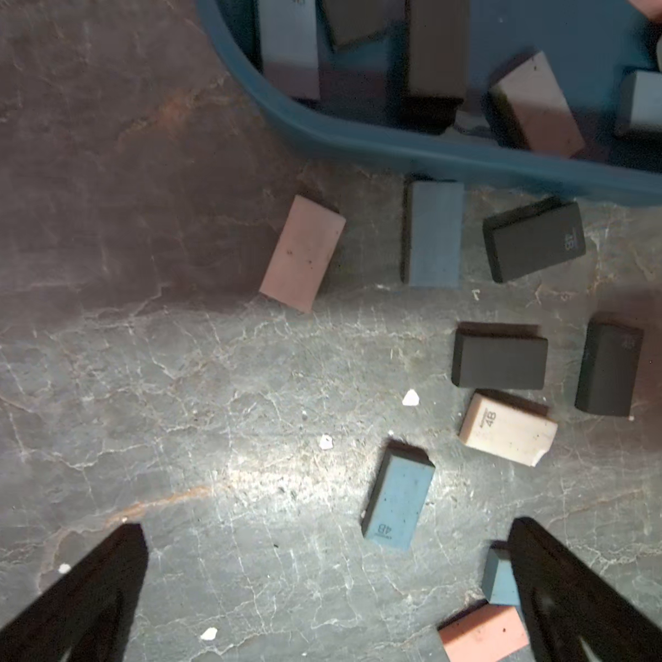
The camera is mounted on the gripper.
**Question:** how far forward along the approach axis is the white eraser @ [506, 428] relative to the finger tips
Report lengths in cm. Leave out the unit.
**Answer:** 8.4

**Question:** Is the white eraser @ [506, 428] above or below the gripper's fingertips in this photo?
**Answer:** above

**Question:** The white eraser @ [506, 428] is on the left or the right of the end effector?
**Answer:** right

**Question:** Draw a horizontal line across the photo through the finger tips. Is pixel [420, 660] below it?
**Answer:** yes

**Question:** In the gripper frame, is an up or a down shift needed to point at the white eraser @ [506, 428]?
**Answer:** down

